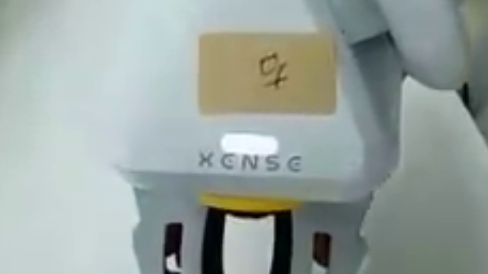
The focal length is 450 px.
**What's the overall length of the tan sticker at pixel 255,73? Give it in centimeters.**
approximately 2.5 centimeters

